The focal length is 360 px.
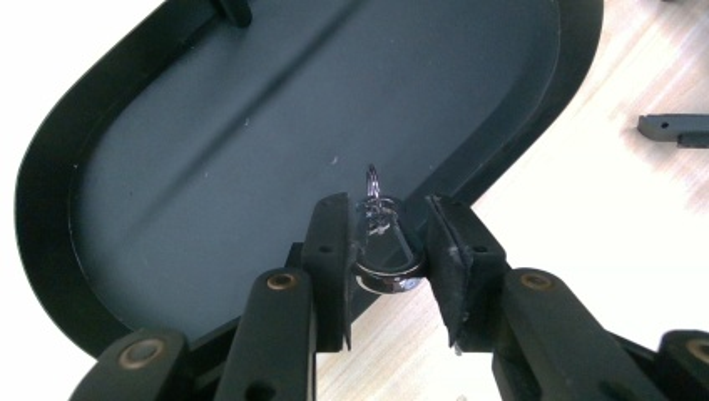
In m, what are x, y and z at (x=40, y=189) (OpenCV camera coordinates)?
(-0.137, -0.005, 0.158)

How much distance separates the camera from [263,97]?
0.184 metres

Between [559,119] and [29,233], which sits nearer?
[29,233]

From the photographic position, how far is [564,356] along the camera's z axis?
2.10 inches

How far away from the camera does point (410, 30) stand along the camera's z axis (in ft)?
0.626

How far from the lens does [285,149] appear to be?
18.5 centimetres

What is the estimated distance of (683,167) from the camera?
0.689 ft

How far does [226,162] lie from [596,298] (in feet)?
0.710

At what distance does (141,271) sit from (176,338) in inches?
5.66

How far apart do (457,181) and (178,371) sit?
0.165 m

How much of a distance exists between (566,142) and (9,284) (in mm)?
296

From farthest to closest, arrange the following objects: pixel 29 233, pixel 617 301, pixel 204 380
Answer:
1. pixel 617 301
2. pixel 29 233
3. pixel 204 380

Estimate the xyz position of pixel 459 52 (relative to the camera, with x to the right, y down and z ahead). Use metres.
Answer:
(0.056, -0.079, 0.193)

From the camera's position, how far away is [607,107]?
206mm

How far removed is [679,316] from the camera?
210 millimetres

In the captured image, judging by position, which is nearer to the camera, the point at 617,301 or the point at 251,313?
the point at 251,313

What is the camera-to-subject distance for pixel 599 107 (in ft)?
0.673
